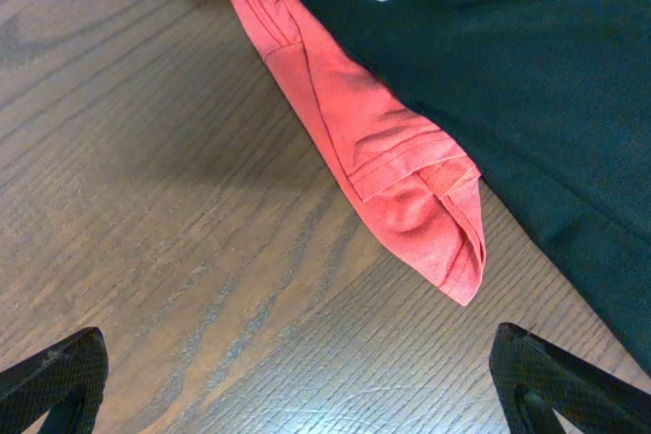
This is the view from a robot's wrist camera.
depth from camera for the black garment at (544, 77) Somewhere near 227 mm.
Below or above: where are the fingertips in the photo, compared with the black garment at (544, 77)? The fingertips appear below the black garment at (544, 77) in the photo.
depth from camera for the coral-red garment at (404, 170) Somewhere near 213 mm.
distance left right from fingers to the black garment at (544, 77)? Something like 144 mm right.
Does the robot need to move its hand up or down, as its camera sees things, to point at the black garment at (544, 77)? It's up.
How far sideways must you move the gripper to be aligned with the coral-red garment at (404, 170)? Looks like 58 mm right.
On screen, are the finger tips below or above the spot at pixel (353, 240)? In the 2D image, the finger tips are below the spot at pixel (353, 240).
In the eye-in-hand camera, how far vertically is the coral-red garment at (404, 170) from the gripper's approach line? I'd say 5 mm up.
